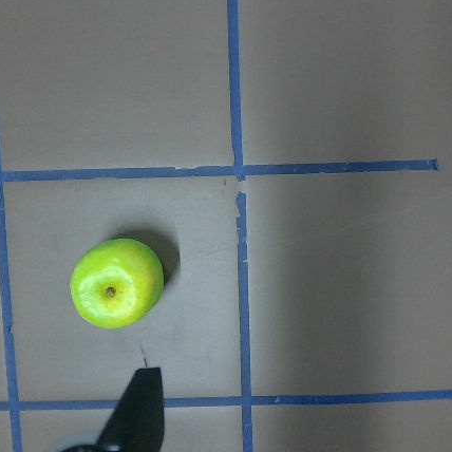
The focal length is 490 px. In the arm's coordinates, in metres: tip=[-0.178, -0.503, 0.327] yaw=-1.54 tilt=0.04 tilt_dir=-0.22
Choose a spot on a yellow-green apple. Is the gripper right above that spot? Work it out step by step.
Yellow-green apple: pixel (117, 283)
Spot straight below the gripper: (282, 234)
Offset right in the image ≈ -0.146 m
Offset up in the image ≈ -0.033 m
Image right, in the arm's axes = (cos(yaw), sin(yaw)) = (cos(-1.54), sin(-1.54)) = (0.031, -1.000)
Image up, in the arm's axes = (-sin(yaw), cos(yaw)) = (1.000, 0.031)
Move = offset right × image right + offset up × image up = -0.146 × (0.031, -1.000) + (-0.033) × (1.000, 0.031) = (-0.038, 0.145) m
New position = tip + move = (-0.178, -0.503) + (-0.038, 0.145) = (-0.216, -0.358) m
Length of the move = √((-0.038)² + 0.145²) = 0.150 m
Lined up (within 0.02 m)? 0.150 ≥ 0.02, so no
